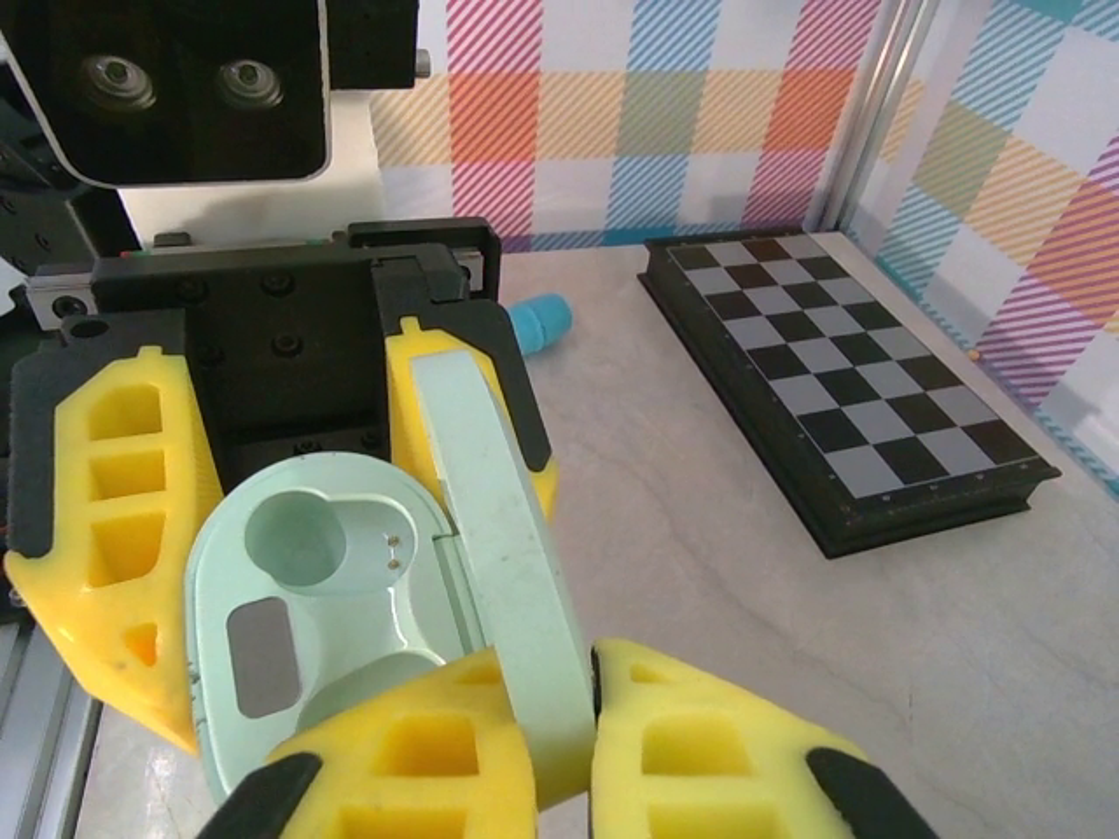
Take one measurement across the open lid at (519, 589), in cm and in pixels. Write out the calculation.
Real size ~ 5.1 cm
Endpoints: (445, 354), (583, 790)
Size in the image = sqrt((583 - 445)**2 + (790 - 354)**2) = 457 px
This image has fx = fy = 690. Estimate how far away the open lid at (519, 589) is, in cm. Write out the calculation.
Distance from the camera = focal length * real size / size in the image = 690 * 5.1 / 457 = 7.7 cm
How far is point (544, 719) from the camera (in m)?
0.07
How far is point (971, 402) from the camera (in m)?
0.53
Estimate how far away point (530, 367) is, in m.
0.59
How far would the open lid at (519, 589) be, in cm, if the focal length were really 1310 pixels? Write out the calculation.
Distance from the camera = focal length * real size / size in the image = 1310 * 5.1 / 457 = 14.6 cm
